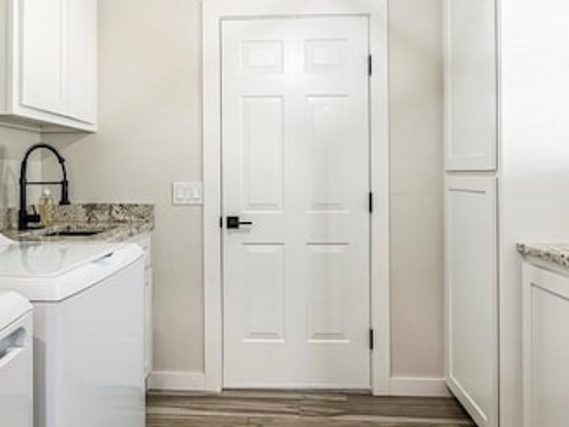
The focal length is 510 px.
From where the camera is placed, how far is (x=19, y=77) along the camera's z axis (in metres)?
1.95

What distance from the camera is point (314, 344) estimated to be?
2.85 m

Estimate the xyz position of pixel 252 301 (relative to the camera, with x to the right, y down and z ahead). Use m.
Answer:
(-0.18, 0.46, 2.84)

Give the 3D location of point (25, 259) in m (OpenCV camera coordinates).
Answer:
(-0.72, 0.12, 1.41)

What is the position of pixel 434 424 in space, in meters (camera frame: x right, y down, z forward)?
(0.70, 0.97, 2.53)

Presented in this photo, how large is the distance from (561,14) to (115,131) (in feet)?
7.13

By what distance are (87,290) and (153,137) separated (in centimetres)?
160

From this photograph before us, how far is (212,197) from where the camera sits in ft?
9.08

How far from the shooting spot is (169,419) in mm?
2524

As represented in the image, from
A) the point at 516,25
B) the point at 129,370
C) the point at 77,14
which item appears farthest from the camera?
the point at 77,14

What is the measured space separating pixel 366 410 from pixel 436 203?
3.61 ft

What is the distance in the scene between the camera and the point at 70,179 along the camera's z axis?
278cm

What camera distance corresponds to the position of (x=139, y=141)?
277 cm

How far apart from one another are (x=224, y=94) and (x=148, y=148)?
51 centimetres

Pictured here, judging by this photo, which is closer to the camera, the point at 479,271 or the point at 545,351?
the point at 545,351

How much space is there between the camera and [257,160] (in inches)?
109

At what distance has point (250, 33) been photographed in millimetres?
2716

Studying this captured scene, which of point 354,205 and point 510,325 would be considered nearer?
point 510,325

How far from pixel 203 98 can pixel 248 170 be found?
46cm

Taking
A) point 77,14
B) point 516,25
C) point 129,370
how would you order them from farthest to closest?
1. point 77,14
2. point 516,25
3. point 129,370

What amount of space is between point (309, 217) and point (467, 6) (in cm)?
129

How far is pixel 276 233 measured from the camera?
9.21 ft
